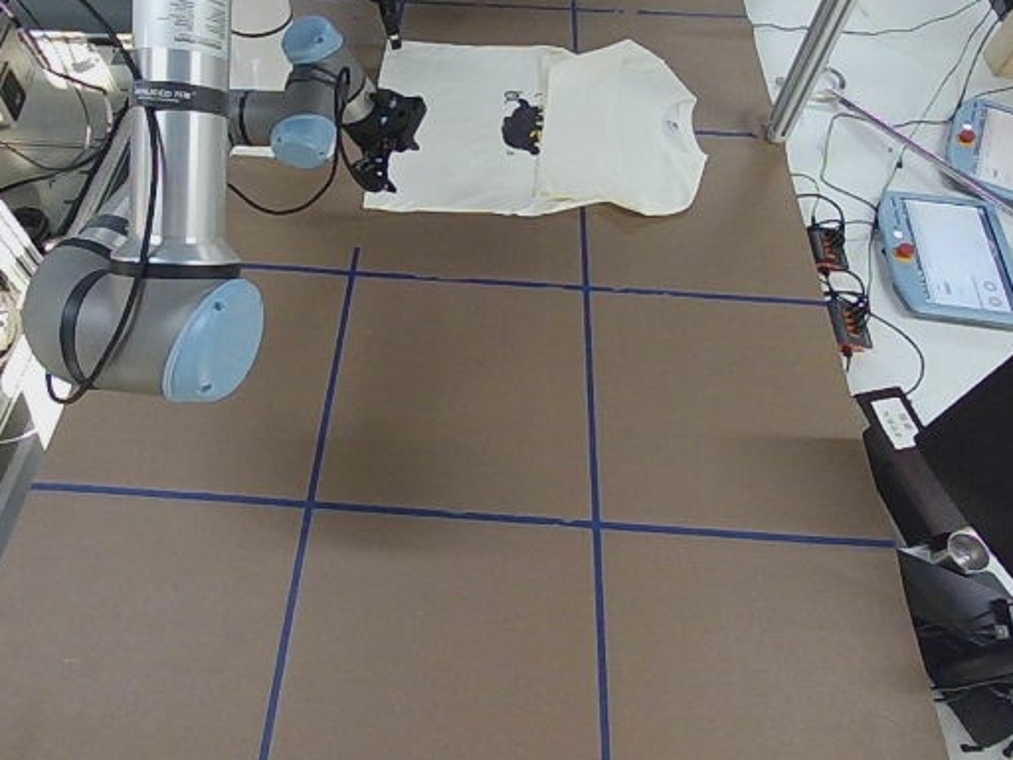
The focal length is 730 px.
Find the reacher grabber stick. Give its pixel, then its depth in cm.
(829, 94), 166.7 cm
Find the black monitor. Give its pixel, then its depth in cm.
(1008, 448), 86.4 cm
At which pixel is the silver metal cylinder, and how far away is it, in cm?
(966, 547), 105.7 cm
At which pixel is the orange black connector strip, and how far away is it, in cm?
(847, 307), 128.9 cm
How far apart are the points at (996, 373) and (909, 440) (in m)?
0.28
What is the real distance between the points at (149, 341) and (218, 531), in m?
0.46
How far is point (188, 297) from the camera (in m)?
0.64
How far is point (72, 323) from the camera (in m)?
0.66
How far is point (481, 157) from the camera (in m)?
1.41
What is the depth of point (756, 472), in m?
1.05
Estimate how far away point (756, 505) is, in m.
1.02
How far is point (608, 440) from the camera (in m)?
1.08
